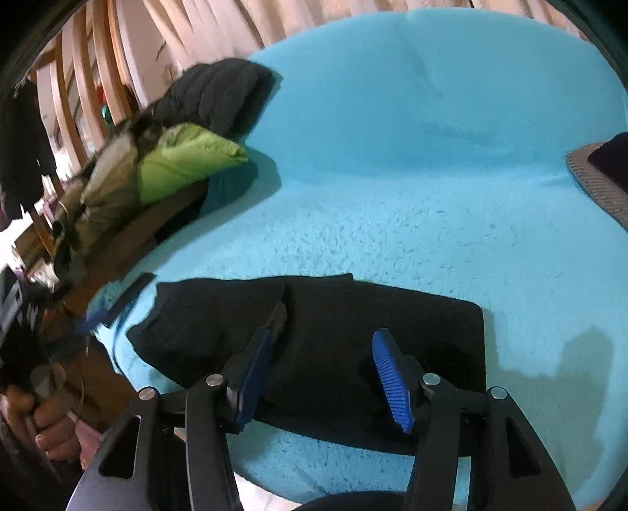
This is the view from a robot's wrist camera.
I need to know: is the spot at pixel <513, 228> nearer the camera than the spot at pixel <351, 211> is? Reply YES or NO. YES.
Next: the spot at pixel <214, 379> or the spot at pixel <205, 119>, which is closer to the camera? The spot at pixel <214, 379>.
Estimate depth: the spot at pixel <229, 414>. Approximately 2.5 inches.
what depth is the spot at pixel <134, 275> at Approximately 19.2 inches.
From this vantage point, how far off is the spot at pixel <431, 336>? Approximately 6.6 inches.
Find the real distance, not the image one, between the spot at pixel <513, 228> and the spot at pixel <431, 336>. Approximately 9.8 inches.
